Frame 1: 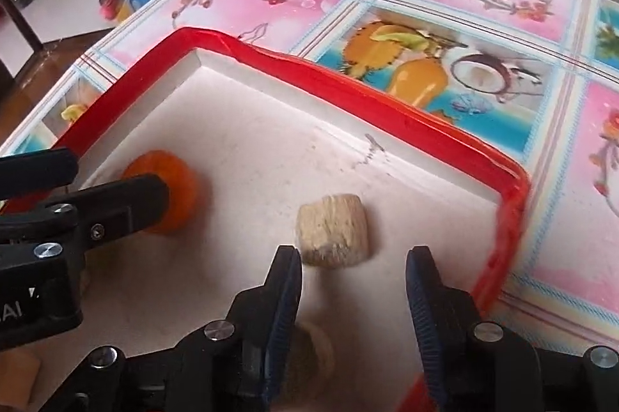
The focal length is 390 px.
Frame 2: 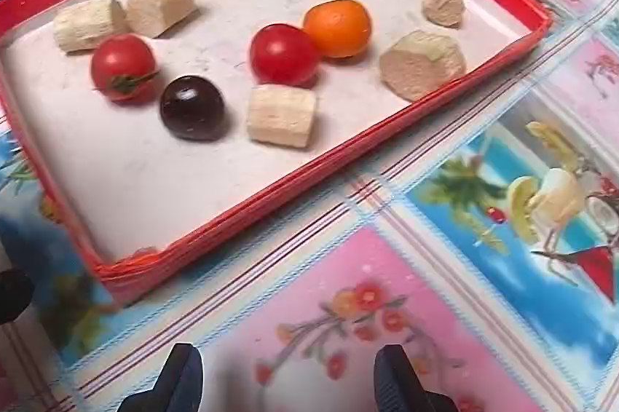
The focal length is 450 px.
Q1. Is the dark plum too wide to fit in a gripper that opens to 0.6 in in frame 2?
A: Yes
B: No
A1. A

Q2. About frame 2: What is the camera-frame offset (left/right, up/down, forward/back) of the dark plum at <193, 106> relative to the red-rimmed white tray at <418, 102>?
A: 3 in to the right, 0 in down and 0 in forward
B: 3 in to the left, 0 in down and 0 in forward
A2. B

